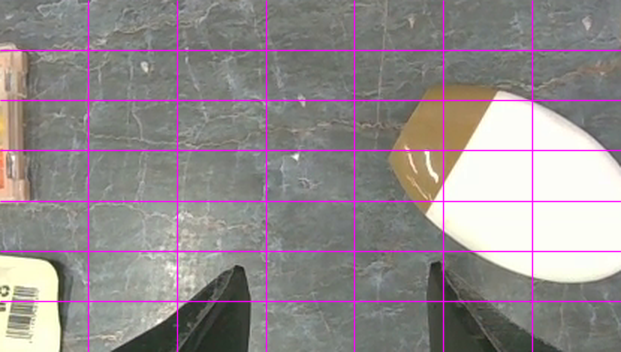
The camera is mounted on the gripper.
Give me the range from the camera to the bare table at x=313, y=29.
About 28.4 cm.

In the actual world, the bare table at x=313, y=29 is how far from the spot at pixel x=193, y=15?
About 5.4 cm.

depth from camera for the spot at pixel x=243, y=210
About 27.6 cm.

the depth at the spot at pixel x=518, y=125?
About 24.0 cm.

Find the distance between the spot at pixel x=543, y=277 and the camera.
About 24.0 cm.

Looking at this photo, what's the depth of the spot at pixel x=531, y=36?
About 26.9 cm.

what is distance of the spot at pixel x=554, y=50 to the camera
About 26.6 cm.

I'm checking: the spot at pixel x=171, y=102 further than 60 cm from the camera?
No.

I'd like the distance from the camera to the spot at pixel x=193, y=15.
About 29.4 cm.

